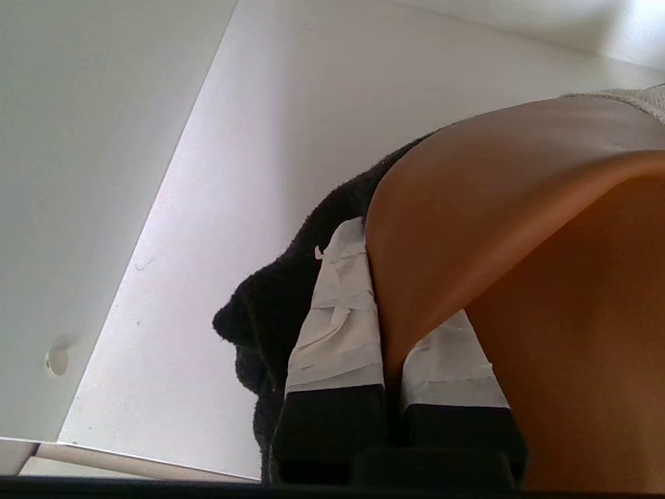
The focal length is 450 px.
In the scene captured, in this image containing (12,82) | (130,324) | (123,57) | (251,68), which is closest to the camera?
(12,82)

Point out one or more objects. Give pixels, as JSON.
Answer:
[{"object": "black underside", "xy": [278, 305]}]

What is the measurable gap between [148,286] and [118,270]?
38 mm

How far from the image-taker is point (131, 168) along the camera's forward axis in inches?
10.22

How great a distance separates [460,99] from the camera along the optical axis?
41.6cm

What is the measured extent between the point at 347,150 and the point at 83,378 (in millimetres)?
258

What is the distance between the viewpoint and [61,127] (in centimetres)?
18.8

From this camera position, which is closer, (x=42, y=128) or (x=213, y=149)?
(x=42, y=128)

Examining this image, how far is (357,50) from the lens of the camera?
42.1cm

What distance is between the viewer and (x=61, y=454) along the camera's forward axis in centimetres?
26.4

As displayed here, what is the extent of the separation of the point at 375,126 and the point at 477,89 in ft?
0.368

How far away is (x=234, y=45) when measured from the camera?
408 mm

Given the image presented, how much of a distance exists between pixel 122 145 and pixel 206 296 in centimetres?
12.2

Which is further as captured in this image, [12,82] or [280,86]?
[280,86]

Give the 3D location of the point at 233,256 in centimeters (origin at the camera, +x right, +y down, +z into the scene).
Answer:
(-7.4, 0.5, 33.7)

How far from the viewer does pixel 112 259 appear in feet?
0.874

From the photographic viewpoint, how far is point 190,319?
31.4 cm

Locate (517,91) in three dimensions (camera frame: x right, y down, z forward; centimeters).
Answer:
(17.6, -15.1, 42.8)
